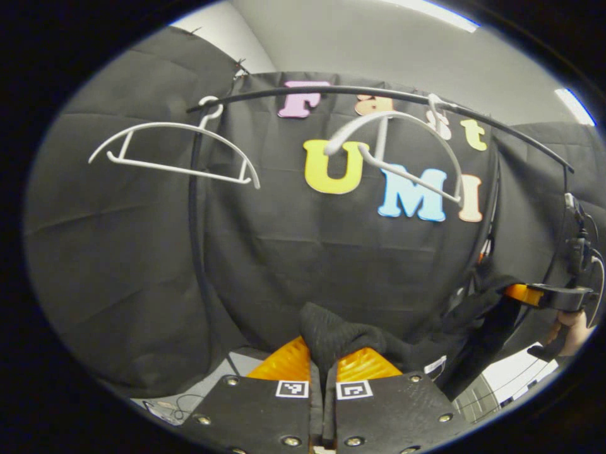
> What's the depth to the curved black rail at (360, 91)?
244 mm.
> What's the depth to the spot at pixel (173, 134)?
720 mm.
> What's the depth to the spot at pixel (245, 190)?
927 mm.
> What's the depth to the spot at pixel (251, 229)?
936 mm.
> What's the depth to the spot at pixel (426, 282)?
765 mm.
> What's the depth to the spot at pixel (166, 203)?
777 mm.
